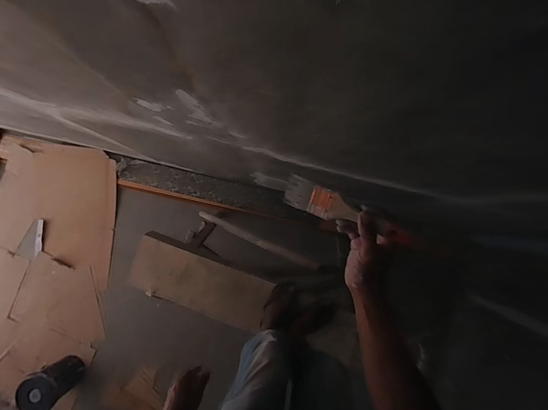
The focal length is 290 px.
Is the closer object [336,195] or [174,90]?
[336,195]

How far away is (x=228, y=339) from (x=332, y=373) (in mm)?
2037

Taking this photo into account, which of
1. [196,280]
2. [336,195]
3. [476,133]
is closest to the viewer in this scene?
[336,195]

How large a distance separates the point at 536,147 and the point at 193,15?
1.469 ft

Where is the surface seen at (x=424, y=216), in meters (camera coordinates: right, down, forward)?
(0.582, 0.046, 1.133)

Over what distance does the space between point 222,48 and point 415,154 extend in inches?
22.81

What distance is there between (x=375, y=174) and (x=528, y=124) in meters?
0.700

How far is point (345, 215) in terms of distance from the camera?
0.424 meters

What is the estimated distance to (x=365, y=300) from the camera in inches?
16.39

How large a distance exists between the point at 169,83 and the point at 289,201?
0.371 metres

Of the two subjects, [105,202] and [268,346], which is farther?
[105,202]

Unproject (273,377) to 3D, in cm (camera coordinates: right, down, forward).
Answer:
(-0.1, 43.9, 74.0)

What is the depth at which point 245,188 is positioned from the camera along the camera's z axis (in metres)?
2.412

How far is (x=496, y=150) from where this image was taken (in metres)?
0.473

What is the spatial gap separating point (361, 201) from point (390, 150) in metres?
0.517

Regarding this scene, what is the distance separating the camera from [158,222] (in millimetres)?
2705

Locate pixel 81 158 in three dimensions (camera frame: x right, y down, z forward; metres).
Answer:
(-1.622, -0.387, 2.466)

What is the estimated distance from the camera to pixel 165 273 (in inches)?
51.39

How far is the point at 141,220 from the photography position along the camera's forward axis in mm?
2671

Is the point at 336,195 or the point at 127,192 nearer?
the point at 336,195

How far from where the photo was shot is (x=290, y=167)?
149.0cm

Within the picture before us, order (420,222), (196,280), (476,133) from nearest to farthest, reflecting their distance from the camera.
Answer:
(476,133), (420,222), (196,280)

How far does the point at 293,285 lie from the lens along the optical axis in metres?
1.236
